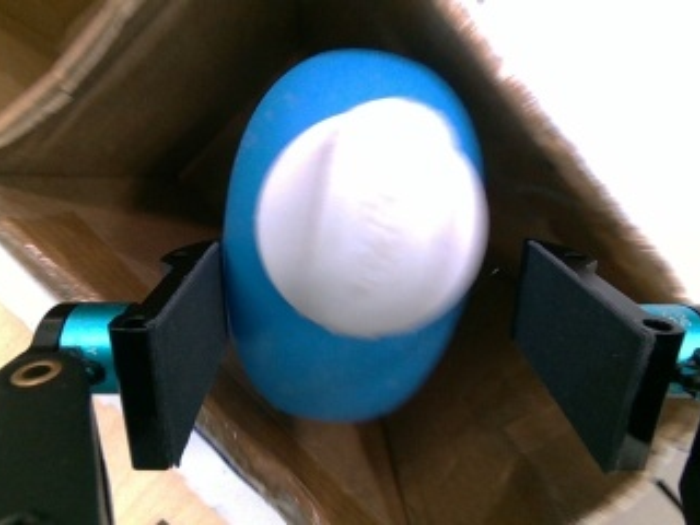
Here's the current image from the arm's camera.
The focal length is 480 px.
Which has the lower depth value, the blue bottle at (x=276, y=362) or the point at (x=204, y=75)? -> The blue bottle at (x=276, y=362)
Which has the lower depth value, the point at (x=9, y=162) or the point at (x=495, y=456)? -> The point at (x=9, y=162)
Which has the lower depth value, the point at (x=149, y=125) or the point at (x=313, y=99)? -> The point at (x=313, y=99)
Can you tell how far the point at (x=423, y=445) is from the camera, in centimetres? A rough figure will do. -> 18 cm
